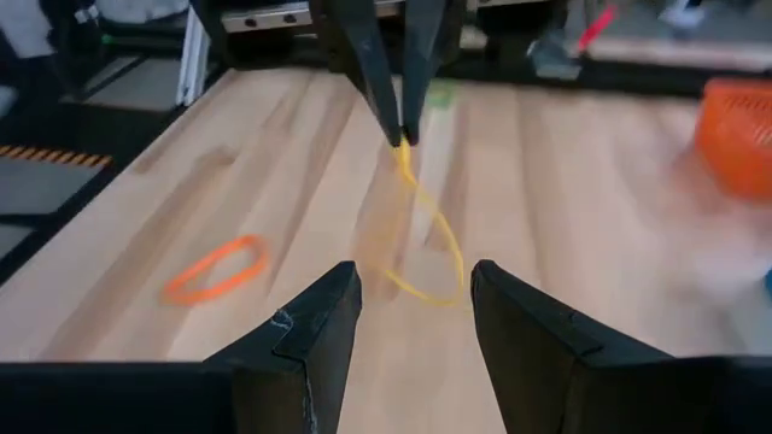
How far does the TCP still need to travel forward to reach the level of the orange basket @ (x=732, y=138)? 23.8 centimeters forward.
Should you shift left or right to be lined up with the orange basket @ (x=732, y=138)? Right.
